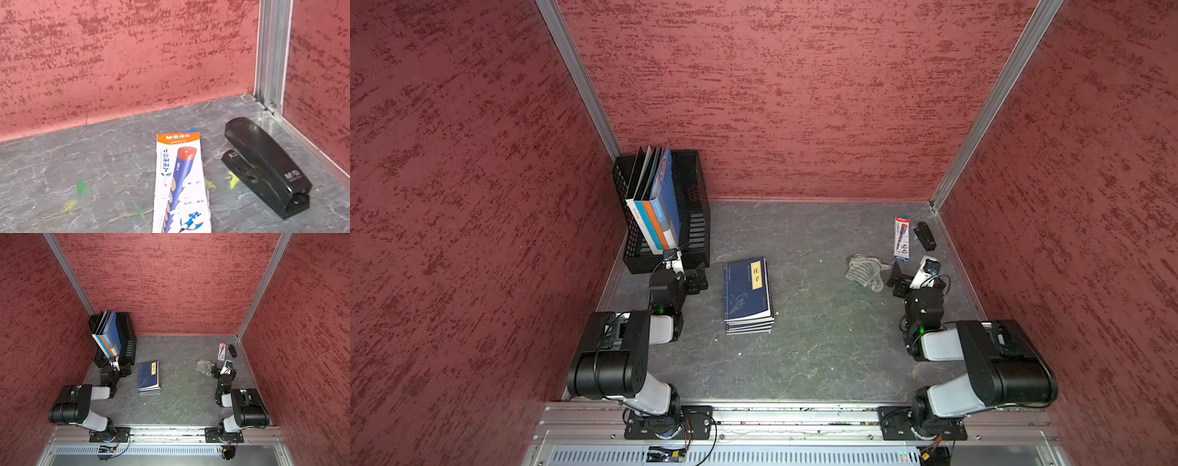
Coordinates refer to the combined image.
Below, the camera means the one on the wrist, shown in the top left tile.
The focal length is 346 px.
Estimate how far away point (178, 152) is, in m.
0.381
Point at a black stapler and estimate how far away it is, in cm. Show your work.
Position in the image: (267, 167)
Edges: (224, 128), (302, 206)
Apparent size = sqrt((302 - 224)^2 + (206 - 128)^2) = 110 px
Actual size: about 10.6 cm
Distance = focal length * actual size / apparent size = 346 * 10.6 / 110 = 33.3 cm
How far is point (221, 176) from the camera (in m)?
0.368
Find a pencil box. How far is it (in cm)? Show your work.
Position in the image: (181, 212)
Edges: (152, 218), (210, 212)
Apparent size = sqrt((210 - 152)^2 + (218 - 212)^2) = 58 px
Actual size: about 5.0 cm
Distance = focal length * actual size / apparent size = 346 * 5.0 / 58 = 29.8 cm
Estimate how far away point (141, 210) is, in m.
0.335
